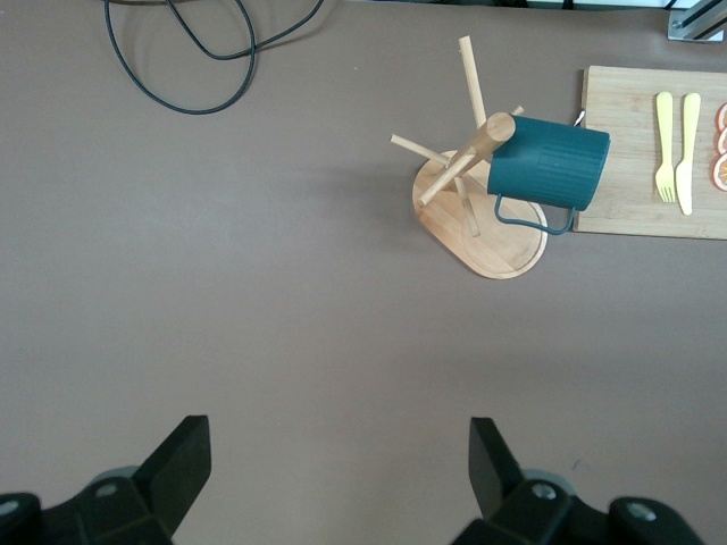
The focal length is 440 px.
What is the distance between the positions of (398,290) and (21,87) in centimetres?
62.7

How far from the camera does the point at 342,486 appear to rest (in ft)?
2.198

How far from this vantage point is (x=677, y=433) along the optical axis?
0.672 metres

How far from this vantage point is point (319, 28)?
641 millimetres

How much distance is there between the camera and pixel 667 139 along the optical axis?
0.631 metres

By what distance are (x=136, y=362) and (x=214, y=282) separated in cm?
17.0

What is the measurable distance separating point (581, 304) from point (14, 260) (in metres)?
0.851

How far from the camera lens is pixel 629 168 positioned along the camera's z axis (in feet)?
2.091

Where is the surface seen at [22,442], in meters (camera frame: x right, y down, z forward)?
(-0.522, 0.250, 0.661)

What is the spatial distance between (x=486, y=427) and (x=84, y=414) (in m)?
0.717

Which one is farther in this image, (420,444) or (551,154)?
(420,444)

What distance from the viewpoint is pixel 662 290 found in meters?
0.663

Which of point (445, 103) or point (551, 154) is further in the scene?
point (445, 103)

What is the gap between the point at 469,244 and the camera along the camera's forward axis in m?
0.649

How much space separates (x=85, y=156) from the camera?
645 millimetres

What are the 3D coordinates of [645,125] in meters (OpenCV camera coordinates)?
(0.405, -0.221, 0.634)

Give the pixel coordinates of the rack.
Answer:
[487, 233]
